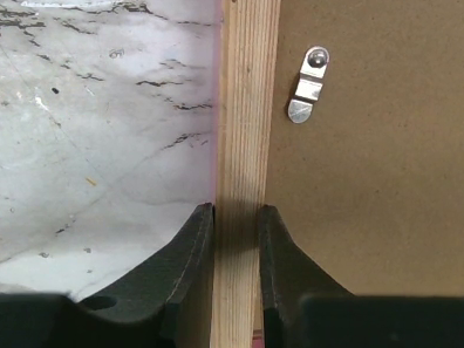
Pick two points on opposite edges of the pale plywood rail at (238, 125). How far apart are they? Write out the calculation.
Physical size ≈ 1.4 cm
Opposite edges: (219, 125), (269, 127)
Apparent size = √((269 − 219)² + (127 − 125)²) = 50 px
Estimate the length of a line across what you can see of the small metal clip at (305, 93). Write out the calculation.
Physical size ≈ 2.4 cm
Opposite edges: (296, 122), (321, 47)
Apparent size = √((321 − 296)² + (122 − 47)²) = 79 px
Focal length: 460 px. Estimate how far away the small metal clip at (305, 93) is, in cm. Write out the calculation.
Distance from the camera = focal length × physical size ÷ apparent size = 460 × 2.4 ÷ 79 = 14.0 cm
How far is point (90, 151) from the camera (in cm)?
14.8
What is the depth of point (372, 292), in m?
0.18
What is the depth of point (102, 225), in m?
0.16
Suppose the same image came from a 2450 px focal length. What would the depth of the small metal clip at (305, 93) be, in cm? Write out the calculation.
Distance from the camera = focal length × physical size ÷ apparent size = 2450 × 2.4 ÷ 79 = 74.4 cm
